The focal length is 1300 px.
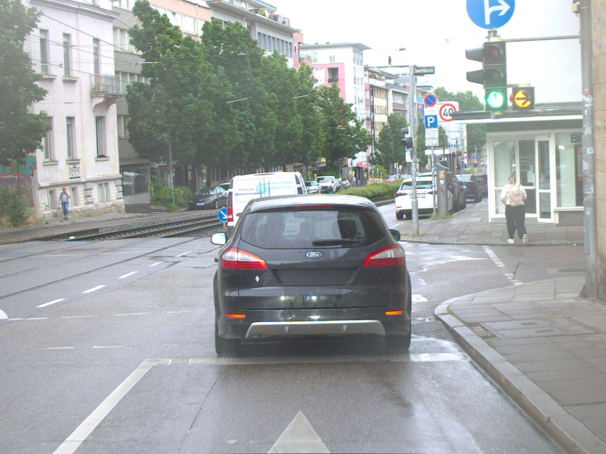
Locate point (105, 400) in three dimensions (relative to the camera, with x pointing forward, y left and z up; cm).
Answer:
(961, 146, -128)

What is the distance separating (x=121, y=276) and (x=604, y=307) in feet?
41.5

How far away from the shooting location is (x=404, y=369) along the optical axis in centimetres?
1098

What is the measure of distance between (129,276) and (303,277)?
47.5 ft

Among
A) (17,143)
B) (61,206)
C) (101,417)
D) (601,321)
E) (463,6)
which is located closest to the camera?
(101,417)

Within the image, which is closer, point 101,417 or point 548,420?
point 548,420

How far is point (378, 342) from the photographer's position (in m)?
10.9

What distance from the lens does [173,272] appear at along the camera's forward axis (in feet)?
84.0

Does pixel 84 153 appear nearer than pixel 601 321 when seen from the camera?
No

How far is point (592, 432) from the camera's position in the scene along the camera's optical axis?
24.6ft

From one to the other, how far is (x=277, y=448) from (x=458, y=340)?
528cm

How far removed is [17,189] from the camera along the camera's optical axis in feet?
191

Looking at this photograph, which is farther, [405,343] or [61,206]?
[61,206]

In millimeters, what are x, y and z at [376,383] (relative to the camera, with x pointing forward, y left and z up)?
(10353, -588, -1241)

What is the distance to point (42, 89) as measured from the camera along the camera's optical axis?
57.2 m

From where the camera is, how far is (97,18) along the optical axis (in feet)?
230

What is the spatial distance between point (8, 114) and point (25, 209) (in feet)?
17.4

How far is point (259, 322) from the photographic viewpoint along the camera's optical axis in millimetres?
10882

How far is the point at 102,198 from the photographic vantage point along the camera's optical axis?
6968 cm

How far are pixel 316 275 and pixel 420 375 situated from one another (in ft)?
3.92

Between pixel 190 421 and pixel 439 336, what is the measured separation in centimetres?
494

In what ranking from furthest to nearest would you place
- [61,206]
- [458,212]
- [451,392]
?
1. [61,206]
2. [458,212]
3. [451,392]

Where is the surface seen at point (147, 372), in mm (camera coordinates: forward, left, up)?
(11230, 1343, -1248)
